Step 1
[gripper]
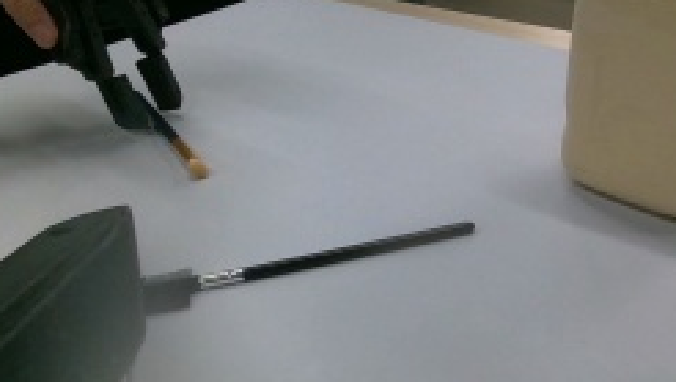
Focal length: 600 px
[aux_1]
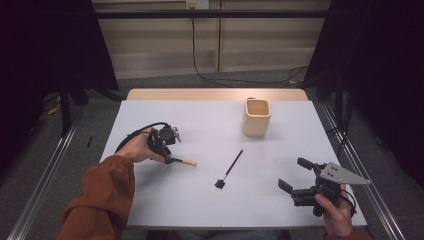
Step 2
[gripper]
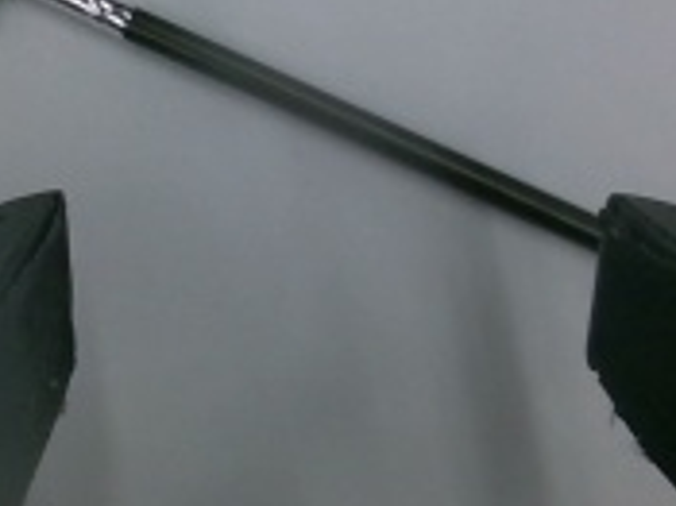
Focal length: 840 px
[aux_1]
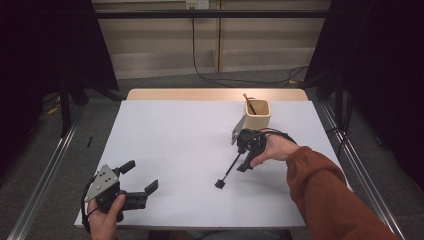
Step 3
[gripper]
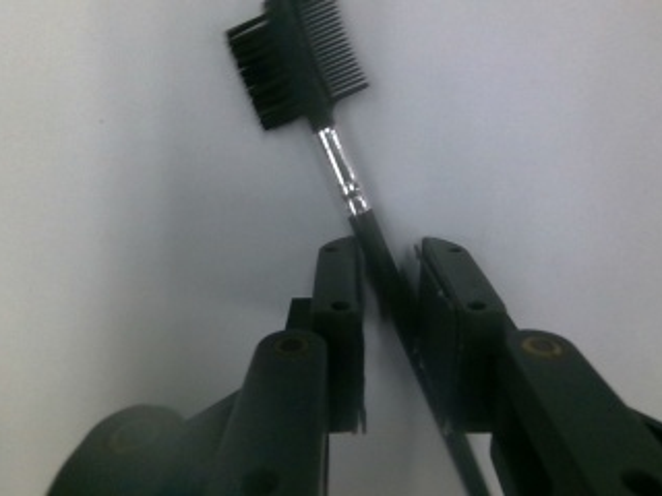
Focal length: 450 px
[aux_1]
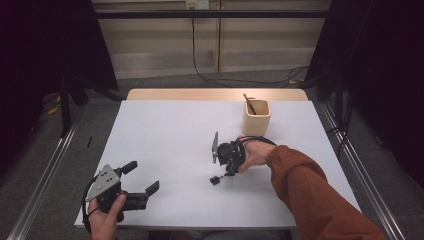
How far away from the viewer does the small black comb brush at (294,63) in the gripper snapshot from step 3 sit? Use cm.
10

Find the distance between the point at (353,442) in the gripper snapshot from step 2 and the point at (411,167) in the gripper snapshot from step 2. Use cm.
5

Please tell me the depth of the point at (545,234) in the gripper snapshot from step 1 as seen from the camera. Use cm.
29

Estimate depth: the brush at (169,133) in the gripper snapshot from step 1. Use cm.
41

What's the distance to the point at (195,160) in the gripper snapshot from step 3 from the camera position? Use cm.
11

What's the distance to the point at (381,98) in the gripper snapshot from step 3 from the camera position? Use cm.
10

